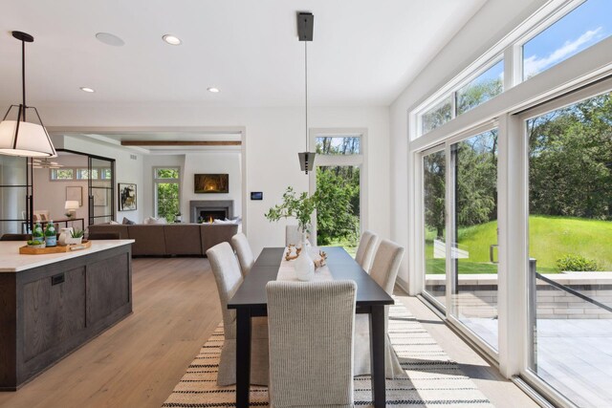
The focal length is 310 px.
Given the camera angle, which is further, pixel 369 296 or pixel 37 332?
pixel 37 332

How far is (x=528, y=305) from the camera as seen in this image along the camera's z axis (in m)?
2.11

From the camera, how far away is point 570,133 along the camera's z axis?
176 centimetres

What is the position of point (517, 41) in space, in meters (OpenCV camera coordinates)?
(1.47, -1.13, 2.11)

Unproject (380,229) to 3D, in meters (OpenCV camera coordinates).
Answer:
(1.19, 0.41, 4.89)

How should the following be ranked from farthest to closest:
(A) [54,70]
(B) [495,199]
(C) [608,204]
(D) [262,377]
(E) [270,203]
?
(E) [270,203]
(A) [54,70]
(B) [495,199]
(D) [262,377]
(C) [608,204]

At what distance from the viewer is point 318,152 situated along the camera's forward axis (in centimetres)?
502

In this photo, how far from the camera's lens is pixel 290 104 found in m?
4.85

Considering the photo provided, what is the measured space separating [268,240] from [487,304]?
10.6ft

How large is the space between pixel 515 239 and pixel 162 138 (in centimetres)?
822

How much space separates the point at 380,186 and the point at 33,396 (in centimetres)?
444

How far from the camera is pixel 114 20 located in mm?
2555

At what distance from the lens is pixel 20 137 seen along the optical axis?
104 inches

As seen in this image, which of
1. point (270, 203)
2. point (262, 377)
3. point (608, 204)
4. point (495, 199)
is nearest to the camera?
point (608, 204)

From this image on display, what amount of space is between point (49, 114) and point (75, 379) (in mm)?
4477

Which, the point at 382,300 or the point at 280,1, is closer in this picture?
the point at 382,300

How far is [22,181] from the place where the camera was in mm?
6617

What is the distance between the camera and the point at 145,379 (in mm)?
2174

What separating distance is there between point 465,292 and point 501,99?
5.86ft

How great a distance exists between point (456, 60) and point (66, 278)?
3882mm

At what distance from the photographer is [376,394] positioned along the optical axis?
168cm

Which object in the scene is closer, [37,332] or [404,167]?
[37,332]

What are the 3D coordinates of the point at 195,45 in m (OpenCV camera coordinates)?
(-1.08, -1.56, 2.99)
